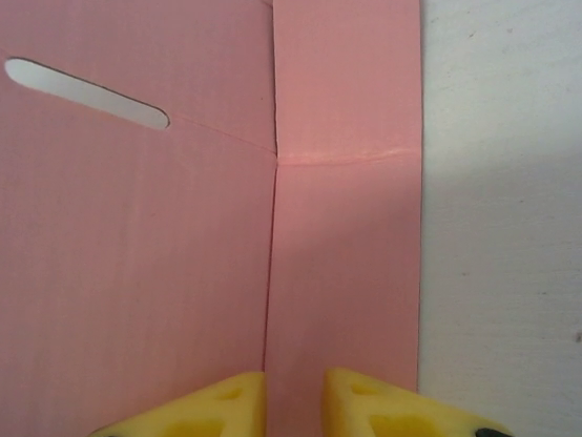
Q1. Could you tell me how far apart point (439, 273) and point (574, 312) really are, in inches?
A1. ~1.0 inches

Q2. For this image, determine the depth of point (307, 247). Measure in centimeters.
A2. ~10.0 centimeters

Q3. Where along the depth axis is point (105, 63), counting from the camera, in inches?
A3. ~3.0 inches

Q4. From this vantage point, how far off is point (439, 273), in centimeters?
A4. ~8.6 centimeters

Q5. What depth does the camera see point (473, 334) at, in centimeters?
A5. ~8.2 centimeters

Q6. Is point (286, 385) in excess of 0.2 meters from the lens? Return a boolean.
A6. false

